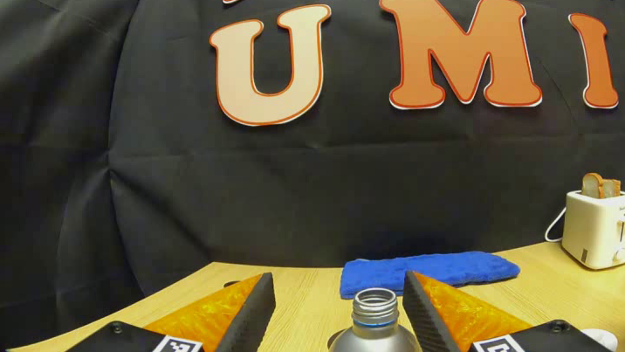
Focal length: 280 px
**Question:** From the surface at (125, 40), how far is the surface at (497, 37)? In centimetres, please. Roughly is fine. Just the number.
**Answer:** 103

**Question:** Does the surface at (513, 13) fall at a range of less than 30 cm from the camera? True or false?
**Answer:** False

**Question:** How far is the surface at (497, 37) from where the picture was taken? In centimetres, please. Roughly is fine. Just the number.
**Answer:** 46

**Question:** 30 cm: is the surface at (333, 119) farther than that from the camera? True or false?
**Answer:** True

**Question:** What is the distance between the camera and the surface at (429, 65)? In centimetres, please. Roughly is fine. Just the number.
**Answer:** 51

**Question:** Where along the depth axis is the surface at (209, 37), counting from the camera? In centimetres, please. Roughly is fine. Just the number.
**Answer:** 60

